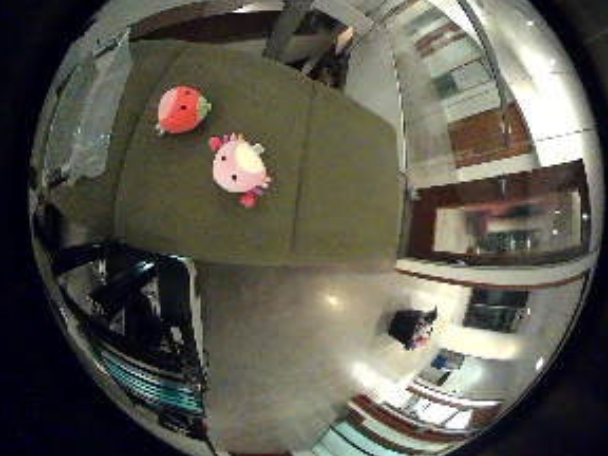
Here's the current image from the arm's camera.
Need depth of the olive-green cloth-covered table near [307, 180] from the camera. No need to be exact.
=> 0.50 m
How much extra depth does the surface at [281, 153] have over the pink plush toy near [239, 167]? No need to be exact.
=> 0.14 m
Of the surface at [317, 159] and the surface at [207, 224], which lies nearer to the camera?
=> The surface at [207, 224]
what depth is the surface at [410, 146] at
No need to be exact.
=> 1.57 m
